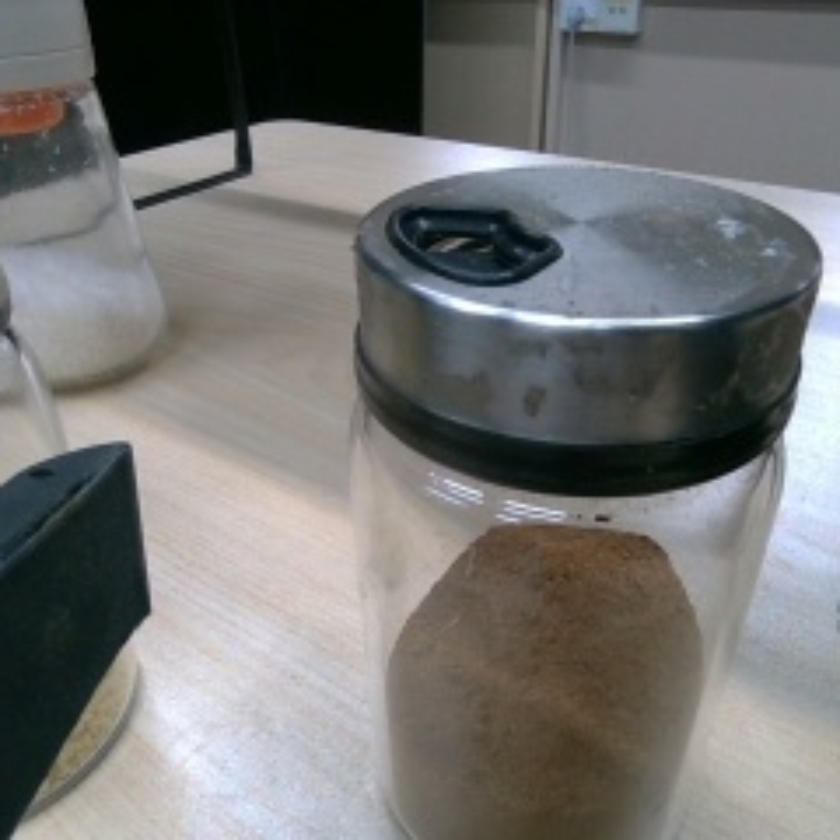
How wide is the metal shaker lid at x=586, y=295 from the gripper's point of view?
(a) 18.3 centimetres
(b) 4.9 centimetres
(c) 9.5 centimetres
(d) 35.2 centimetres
(b) 4.9 centimetres
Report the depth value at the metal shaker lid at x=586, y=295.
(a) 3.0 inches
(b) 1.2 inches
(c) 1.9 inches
(a) 3.0 inches
